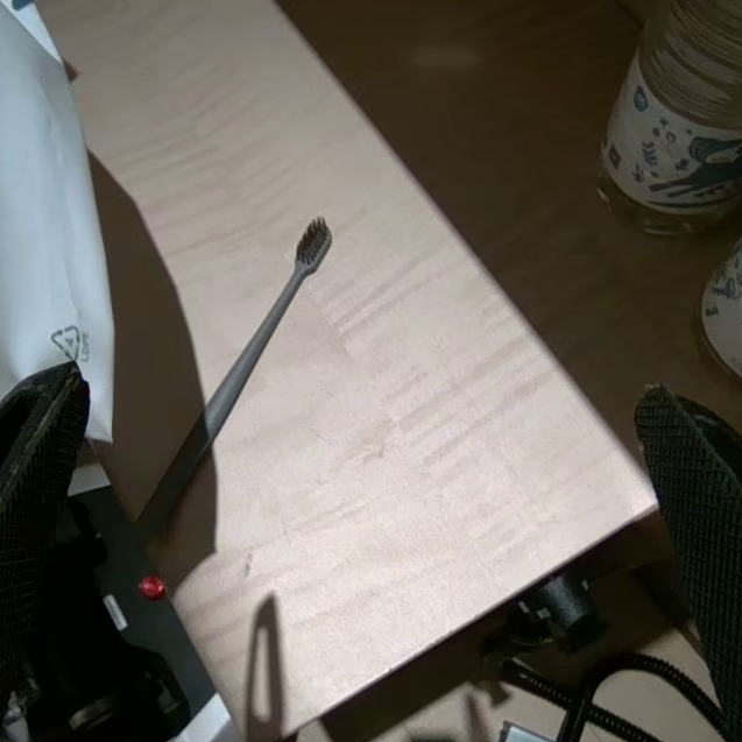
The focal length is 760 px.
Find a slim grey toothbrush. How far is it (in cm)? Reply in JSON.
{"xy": [316, 240], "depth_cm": 36.7}
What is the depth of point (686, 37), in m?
0.269
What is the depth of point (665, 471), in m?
0.112
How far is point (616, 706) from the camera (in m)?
0.994
